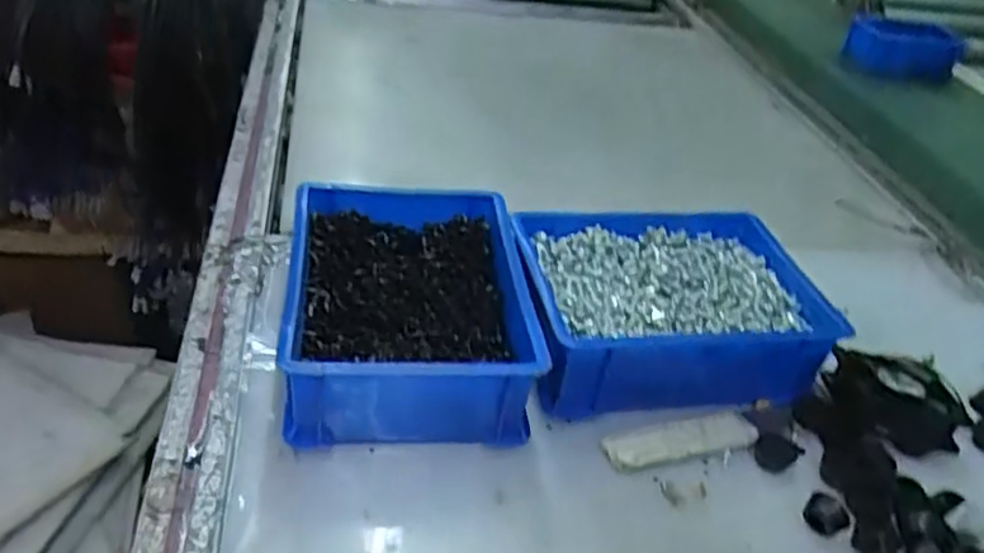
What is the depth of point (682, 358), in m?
0.509
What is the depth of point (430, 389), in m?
0.475
